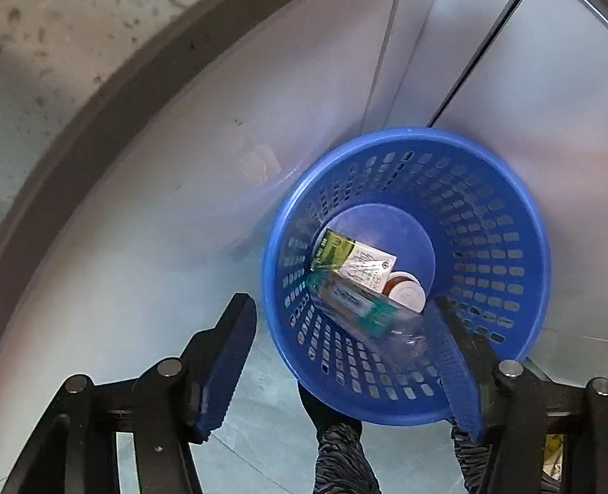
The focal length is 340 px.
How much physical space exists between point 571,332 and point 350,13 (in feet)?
1.676

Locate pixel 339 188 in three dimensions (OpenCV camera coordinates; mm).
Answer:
(34, -56, 325)

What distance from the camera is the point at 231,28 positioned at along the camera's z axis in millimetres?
76

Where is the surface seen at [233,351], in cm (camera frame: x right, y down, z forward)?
(-2.2, 3.2, 9.8)

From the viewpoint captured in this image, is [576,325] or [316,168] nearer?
[316,168]

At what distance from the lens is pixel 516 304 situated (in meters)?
0.282

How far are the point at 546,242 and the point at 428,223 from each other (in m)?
0.202

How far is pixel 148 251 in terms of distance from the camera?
140 millimetres

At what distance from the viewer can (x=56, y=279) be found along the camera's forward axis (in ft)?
0.305

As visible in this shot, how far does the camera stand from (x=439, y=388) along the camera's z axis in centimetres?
29.7

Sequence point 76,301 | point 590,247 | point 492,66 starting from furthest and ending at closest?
point 590,247, point 492,66, point 76,301

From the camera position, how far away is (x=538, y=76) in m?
0.152

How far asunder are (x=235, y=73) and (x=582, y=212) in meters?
0.271

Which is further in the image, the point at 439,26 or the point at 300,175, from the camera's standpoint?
the point at 300,175

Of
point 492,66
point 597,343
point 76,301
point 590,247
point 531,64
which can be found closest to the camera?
point 76,301

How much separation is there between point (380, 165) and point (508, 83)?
0.149 metres

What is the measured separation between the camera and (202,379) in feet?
0.256

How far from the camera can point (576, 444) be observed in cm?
5.2

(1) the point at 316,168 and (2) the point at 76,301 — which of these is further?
(1) the point at 316,168

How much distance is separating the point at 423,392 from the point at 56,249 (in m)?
0.318

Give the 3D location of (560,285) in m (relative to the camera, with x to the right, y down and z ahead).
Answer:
(0.299, 0.053, 0.316)

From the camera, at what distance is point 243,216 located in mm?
219

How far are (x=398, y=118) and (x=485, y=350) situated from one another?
0.302 meters
